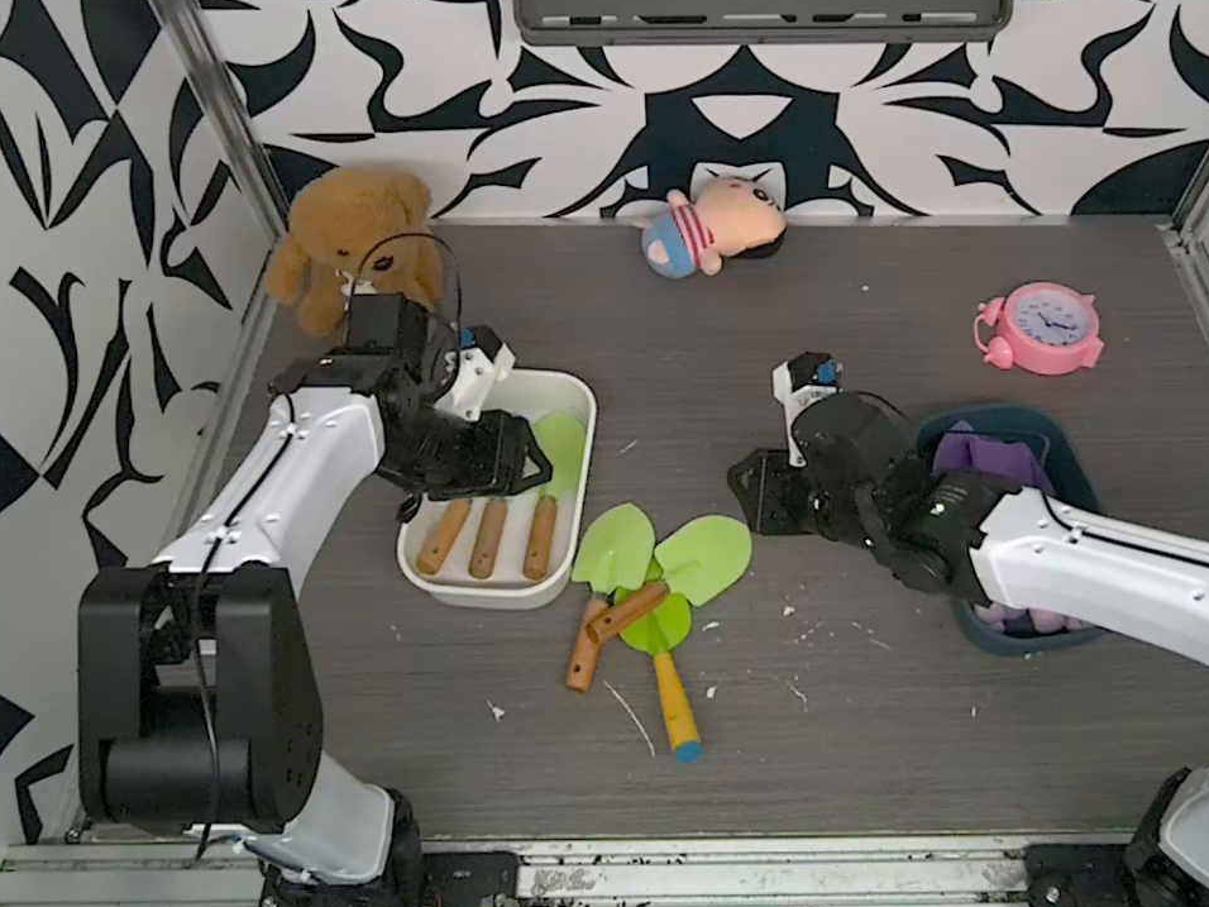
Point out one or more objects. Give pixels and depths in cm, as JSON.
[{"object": "small plush doll", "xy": [734, 216], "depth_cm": 113.4}, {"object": "pink alarm clock", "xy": [1041, 325], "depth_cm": 109.7}, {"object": "teal storage box", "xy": [1069, 475], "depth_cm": 95.8}]
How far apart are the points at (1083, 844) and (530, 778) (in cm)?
46.1
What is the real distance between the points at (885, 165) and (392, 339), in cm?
70.4
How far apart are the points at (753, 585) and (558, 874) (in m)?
0.297
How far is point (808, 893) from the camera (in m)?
0.771
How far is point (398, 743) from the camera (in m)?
0.862
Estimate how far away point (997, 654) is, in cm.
88.3
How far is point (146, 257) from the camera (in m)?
0.985
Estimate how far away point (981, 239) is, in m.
1.235
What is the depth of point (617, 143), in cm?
117.8
